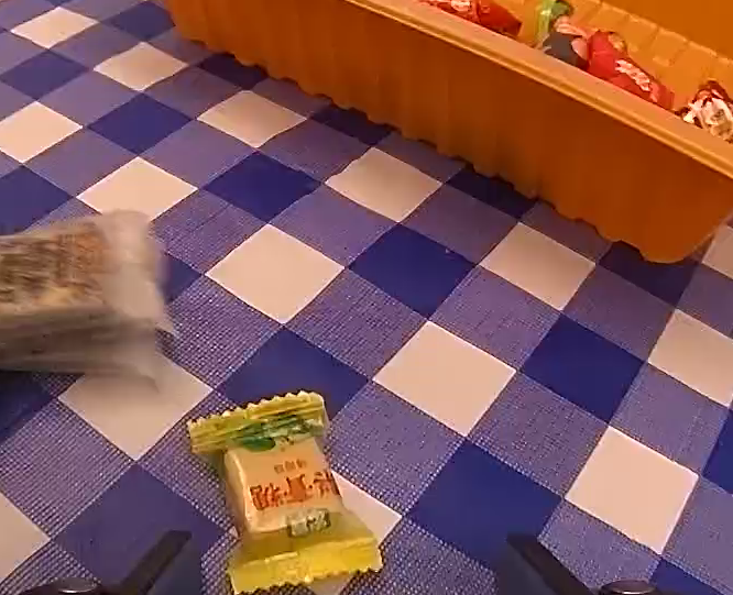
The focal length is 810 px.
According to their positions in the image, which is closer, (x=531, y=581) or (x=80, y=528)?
(x=531, y=581)

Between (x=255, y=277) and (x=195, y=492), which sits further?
(x=255, y=277)

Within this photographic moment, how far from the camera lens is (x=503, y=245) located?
0.250 meters

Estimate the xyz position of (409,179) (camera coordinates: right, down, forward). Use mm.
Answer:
(14, -38, 267)

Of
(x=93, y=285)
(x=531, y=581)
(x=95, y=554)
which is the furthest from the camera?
(x=93, y=285)

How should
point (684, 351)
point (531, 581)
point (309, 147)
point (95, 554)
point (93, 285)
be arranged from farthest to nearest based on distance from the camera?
point (309, 147)
point (684, 351)
point (93, 285)
point (95, 554)
point (531, 581)

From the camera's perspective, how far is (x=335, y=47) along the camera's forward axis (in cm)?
26.4

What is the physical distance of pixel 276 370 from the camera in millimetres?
208

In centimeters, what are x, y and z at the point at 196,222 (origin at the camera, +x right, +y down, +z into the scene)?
(-5.0, -2.3, 24.2)

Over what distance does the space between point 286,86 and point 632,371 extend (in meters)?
0.162

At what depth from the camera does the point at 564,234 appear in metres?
0.256

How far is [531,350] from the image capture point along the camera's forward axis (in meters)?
0.221

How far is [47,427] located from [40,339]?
21 mm

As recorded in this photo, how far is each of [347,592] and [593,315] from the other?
4.44 inches

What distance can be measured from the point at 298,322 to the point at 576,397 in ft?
0.250

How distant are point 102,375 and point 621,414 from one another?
0.134 meters

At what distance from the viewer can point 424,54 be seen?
239 mm

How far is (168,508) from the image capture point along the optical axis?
0.176 metres

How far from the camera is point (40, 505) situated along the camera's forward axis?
171 millimetres

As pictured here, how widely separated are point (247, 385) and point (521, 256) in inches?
3.73

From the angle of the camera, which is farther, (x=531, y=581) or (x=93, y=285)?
(x=93, y=285)

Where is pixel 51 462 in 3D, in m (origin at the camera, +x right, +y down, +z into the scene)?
(-0.074, 0.038, 0.180)

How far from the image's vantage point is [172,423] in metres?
0.192
